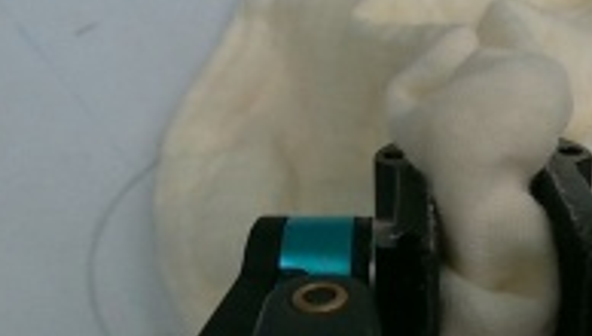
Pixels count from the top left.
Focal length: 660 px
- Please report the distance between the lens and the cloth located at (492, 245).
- Roughly 0.085 meters from the viewpoint.
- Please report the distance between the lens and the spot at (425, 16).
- Roughly 0.141 meters from the viewpoint.
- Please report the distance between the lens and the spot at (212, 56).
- Roughly 0.157 meters from the viewpoint.
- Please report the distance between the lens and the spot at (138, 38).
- Roughly 0.165 meters from the viewpoint.
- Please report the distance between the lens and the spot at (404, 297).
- Roughly 0.077 meters from the viewpoint.
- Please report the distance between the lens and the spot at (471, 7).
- Roughly 0.144 meters from the viewpoint.
